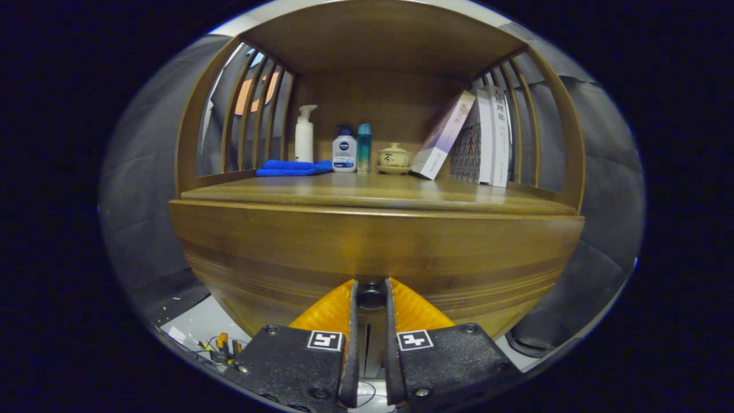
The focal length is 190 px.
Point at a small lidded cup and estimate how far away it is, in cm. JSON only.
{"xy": [394, 157], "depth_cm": 42.0}
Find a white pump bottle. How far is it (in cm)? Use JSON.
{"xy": [304, 135], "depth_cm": 41.8}
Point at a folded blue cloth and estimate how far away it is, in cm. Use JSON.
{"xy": [293, 167], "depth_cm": 34.4}
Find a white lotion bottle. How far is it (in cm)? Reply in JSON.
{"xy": [344, 150], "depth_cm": 44.8}
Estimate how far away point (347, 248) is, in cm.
12.1
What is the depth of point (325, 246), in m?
0.121
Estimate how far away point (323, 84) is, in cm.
43.9
